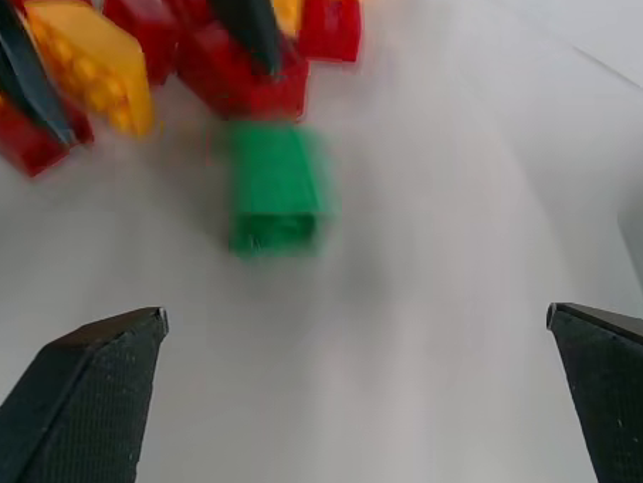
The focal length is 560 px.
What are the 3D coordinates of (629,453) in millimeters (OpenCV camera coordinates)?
(42, 29, 73)

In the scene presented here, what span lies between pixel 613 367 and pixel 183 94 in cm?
22.3

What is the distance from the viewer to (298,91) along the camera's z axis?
24.2cm

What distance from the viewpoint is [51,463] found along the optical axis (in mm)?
61

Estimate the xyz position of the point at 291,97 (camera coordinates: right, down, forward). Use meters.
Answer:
(-0.013, -0.060, 0.240)

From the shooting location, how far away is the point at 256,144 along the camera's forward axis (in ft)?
0.693

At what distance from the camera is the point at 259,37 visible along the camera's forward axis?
0.672 ft

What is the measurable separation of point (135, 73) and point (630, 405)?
0.203 meters

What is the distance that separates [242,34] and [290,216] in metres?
0.070

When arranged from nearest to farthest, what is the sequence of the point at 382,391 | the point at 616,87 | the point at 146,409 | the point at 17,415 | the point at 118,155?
the point at 17,415 → the point at 146,409 → the point at 382,391 → the point at 118,155 → the point at 616,87

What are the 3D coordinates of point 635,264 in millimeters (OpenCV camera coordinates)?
(139, 10, 243)

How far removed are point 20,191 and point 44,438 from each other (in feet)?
0.601

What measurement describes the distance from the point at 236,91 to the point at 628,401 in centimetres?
19.0

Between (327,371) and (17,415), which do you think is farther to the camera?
(327,371)

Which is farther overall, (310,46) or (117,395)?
(310,46)

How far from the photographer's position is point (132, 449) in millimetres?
84

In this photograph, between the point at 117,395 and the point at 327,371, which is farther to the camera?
the point at 327,371

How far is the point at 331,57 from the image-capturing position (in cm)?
27.9

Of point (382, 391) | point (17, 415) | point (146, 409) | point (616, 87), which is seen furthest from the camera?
point (616, 87)

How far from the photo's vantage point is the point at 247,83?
22.5 cm

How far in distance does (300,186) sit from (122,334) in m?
0.123

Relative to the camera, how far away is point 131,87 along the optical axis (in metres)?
0.219

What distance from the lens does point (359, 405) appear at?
0.597 ft
